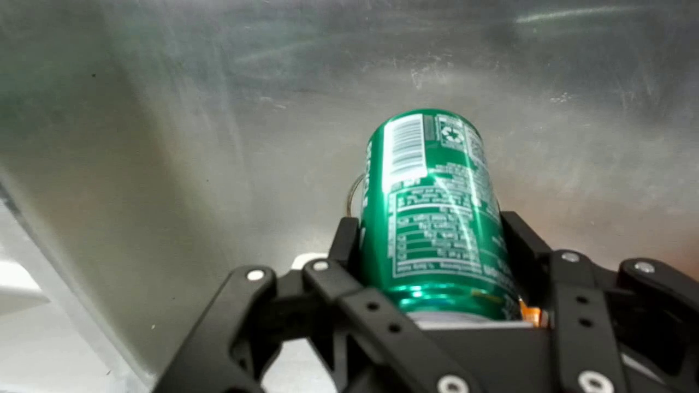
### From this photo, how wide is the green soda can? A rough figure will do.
around 5 cm

